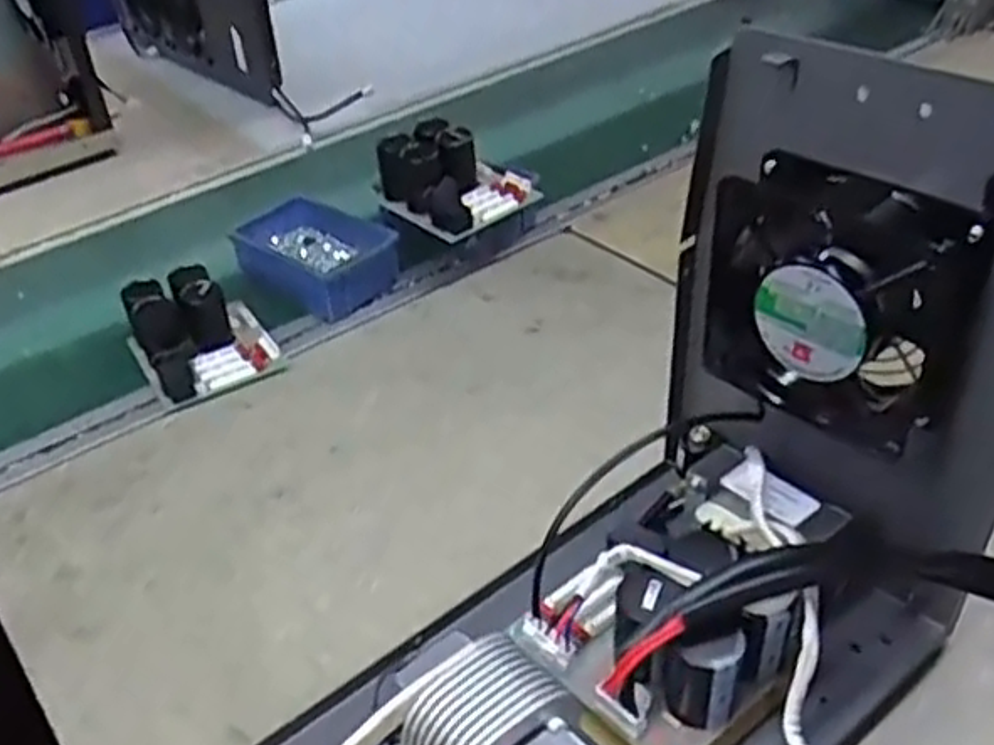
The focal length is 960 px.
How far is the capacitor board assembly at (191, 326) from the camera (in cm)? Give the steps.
Opposite edges: (175, 269), (224, 392)
Physical size: about 11.2 cm
Apparent size = sqrt((224 - 175)^2 + (392 - 269)^2) = 132 px
Depth = focal length * physical size / apparent size = 960 * 11.2 / 132 = 81.5 cm
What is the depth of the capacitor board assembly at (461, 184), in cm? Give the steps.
Opposite edges: (385, 137), (500, 222)
Physical size: about 13.1 cm
Apparent size = sqrt((500 - 385)^2 + (222 - 137)^2) = 143 px
Depth = focal length * physical size / apparent size = 960 * 13.1 / 143 = 87.9 cm
